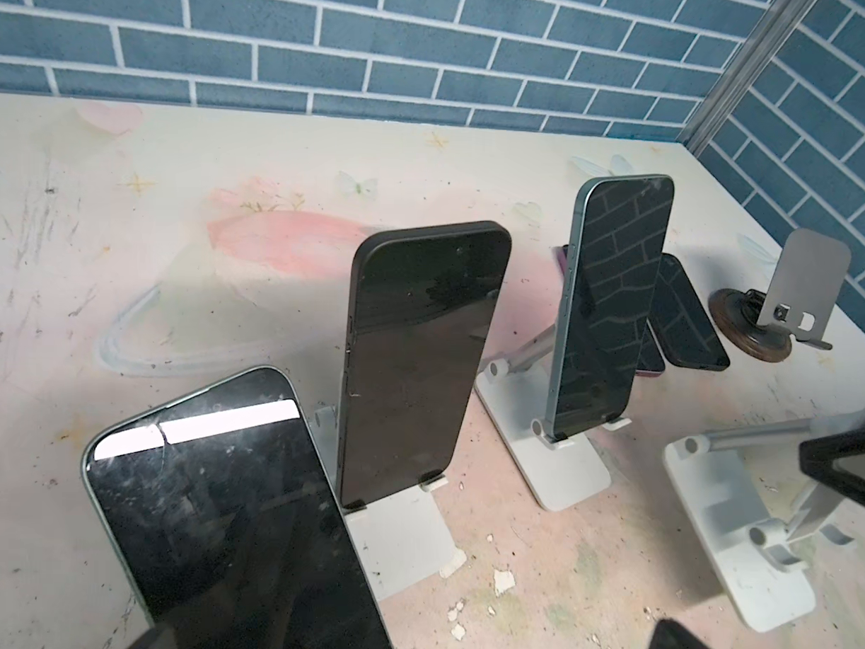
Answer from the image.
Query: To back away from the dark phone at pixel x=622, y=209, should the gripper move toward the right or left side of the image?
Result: left
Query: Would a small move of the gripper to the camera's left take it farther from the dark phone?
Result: yes
